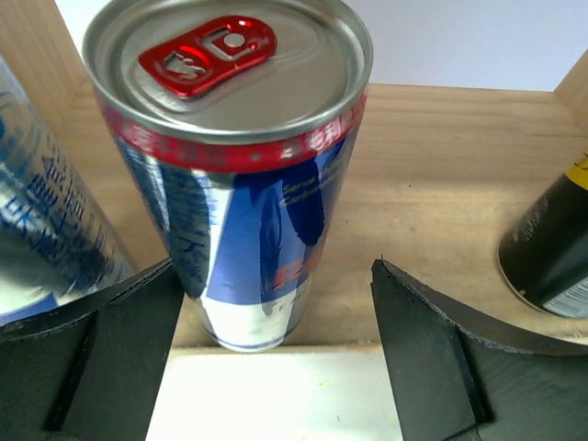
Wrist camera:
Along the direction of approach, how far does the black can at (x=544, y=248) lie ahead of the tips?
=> 14 mm
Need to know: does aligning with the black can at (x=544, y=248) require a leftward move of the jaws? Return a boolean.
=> False
